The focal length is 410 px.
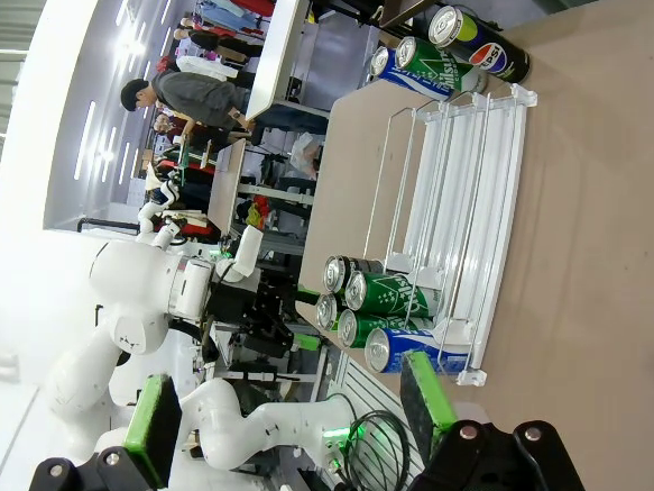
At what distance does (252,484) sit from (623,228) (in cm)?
355.8

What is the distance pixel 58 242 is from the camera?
340.6 cm

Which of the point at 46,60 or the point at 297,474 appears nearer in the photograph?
the point at 297,474

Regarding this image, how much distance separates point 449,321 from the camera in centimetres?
49.3

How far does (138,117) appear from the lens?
511.8 cm

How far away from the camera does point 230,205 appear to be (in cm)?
237.9

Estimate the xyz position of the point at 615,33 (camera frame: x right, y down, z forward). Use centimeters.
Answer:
(32.9, -24.4, 33.7)

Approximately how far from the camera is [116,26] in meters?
3.77

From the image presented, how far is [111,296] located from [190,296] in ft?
0.43

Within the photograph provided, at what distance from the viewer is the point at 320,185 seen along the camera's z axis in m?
1.07

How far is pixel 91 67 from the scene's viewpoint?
11.707 feet

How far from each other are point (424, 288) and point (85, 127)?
4.50 meters

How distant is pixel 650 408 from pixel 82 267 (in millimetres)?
4215

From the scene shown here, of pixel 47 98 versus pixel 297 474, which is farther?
pixel 47 98

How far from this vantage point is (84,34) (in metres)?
3.24

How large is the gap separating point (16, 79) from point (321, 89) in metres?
3.16

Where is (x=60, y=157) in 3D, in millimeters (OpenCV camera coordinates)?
(-2687, -911, 3460)

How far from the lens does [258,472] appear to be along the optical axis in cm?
320.9

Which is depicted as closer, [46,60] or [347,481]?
[347,481]

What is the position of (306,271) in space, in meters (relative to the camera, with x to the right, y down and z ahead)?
(-0.053, 0.067, 1.070)

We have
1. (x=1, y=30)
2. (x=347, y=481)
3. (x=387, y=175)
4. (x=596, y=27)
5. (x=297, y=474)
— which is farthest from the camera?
(x=1, y=30)

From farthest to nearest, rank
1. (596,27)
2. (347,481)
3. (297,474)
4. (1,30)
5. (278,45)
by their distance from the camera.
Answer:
(1,30) > (278,45) > (297,474) > (347,481) > (596,27)

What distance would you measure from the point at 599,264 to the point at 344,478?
0.82 m
